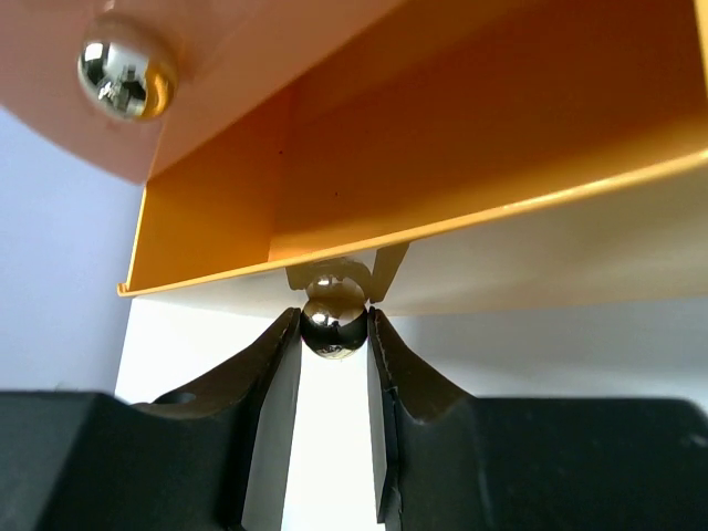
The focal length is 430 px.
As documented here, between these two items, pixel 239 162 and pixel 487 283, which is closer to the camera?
pixel 487 283

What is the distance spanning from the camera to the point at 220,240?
0.795 feet

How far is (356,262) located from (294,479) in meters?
0.29

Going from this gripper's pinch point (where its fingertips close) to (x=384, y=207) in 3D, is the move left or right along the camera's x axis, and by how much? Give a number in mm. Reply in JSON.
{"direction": "right", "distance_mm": 22}

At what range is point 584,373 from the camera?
0.21 metres

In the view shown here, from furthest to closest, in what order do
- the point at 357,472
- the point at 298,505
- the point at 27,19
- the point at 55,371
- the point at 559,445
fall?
the point at 55,371 > the point at 298,505 > the point at 357,472 > the point at 27,19 > the point at 559,445

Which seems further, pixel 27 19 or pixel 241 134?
pixel 241 134

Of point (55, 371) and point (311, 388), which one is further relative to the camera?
point (55, 371)

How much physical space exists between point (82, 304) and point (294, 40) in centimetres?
81.3

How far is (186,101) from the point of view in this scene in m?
0.13

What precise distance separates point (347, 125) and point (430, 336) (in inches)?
5.54

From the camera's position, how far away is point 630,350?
0.645ft

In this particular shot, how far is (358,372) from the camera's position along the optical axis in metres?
0.32

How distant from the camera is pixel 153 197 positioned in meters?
0.21

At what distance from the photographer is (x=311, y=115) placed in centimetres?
27.2

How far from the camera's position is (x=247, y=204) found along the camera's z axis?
256 mm

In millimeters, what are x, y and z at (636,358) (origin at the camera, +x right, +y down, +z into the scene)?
(128, 39, 194)

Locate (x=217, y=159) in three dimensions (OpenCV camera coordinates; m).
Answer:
(-0.076, -0.063, 0.241)

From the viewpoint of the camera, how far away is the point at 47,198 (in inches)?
28.47

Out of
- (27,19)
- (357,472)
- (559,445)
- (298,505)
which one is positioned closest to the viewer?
(559,445)

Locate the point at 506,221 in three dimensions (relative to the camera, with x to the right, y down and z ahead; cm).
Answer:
(2.8, -0.9, 8.0)

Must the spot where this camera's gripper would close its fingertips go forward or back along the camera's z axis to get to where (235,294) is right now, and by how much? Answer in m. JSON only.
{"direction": "forward", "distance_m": 0.030}

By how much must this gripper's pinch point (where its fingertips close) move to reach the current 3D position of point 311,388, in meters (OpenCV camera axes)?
(-0.029, 0.080, 0.210)

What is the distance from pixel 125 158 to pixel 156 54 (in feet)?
0.29

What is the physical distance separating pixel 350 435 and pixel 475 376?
0.375ft

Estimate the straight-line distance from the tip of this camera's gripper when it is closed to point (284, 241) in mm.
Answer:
128

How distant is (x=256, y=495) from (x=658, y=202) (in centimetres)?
8.5
